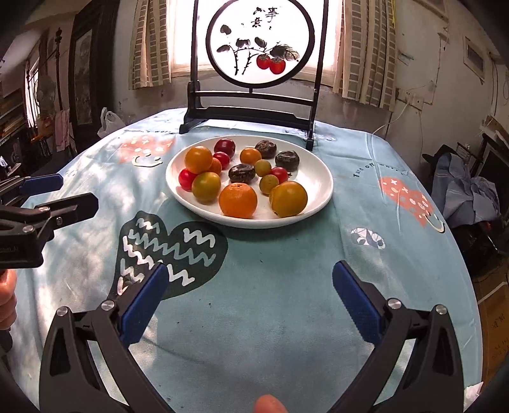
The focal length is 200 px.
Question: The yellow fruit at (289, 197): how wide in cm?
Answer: 4.1 centimetres

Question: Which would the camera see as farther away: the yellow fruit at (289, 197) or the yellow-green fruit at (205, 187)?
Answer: the yellow-green fruit

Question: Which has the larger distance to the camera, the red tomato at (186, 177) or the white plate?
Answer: the white plate

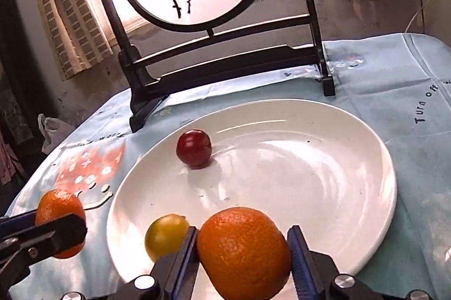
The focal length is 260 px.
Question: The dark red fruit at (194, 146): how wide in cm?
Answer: 3.9 centimetres

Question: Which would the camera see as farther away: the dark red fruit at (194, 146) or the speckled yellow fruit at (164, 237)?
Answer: the dark red fruit

